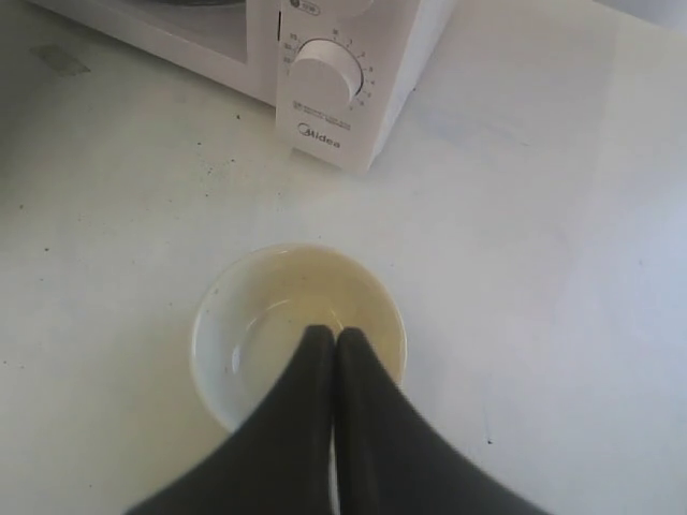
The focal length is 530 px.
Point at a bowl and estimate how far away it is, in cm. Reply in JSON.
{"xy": [284, 289], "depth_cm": 38.3}
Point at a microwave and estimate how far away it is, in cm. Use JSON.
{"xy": [337, 64], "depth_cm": 32.7}
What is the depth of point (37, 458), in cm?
32.4
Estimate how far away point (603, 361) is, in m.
0.400
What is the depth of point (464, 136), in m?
0.510
